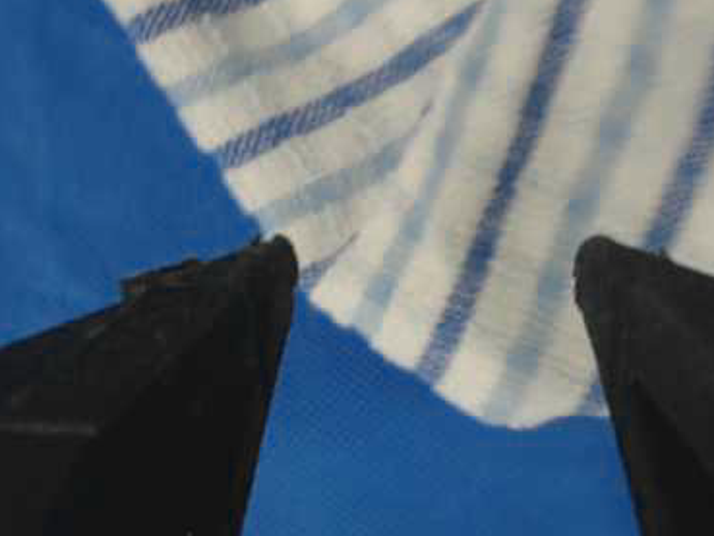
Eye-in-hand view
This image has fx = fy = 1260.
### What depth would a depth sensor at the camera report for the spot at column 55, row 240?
224mm or so.

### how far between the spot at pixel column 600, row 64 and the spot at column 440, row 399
I get 64mm.

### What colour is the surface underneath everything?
Blue

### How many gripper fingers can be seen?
Two

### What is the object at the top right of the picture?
A striped cloth

